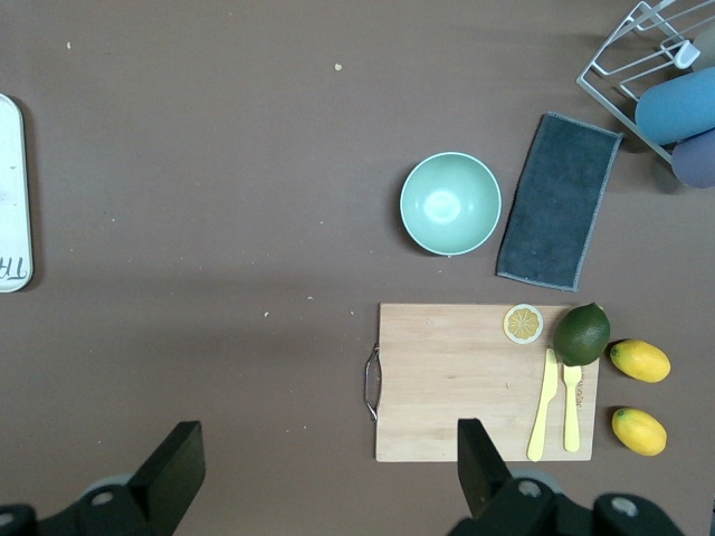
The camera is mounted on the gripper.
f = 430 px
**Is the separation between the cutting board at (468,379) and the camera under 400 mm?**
no

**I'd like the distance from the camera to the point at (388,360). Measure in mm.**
620 mm

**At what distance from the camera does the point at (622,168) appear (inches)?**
24.5 in

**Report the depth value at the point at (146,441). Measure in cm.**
62.5 cm

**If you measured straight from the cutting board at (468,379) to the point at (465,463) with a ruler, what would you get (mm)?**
515 mm

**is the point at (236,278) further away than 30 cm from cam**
yes

